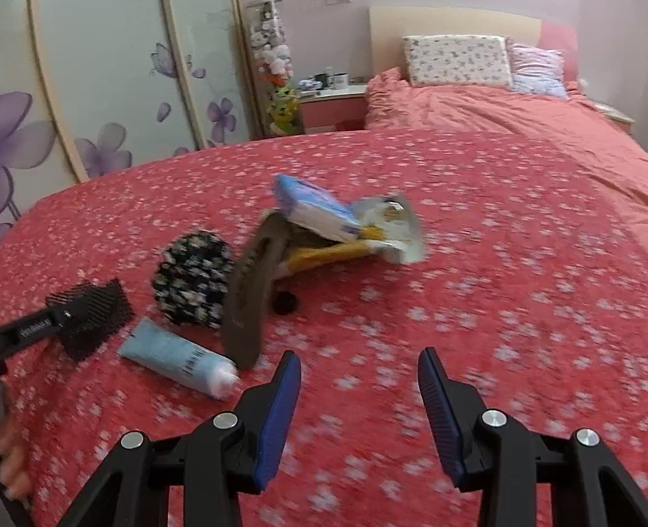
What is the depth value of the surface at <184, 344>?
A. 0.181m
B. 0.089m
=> A. 0.181m
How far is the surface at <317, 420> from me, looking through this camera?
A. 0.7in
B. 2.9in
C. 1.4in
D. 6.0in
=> D. 6.0in
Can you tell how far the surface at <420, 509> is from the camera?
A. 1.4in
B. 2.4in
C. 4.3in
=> C. 4.3in
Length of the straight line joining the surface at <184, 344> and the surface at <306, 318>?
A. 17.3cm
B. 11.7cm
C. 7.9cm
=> C. 7.9cm
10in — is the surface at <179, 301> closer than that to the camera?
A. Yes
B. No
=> A. Yes
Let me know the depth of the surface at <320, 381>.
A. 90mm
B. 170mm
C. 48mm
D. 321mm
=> B. 170mm
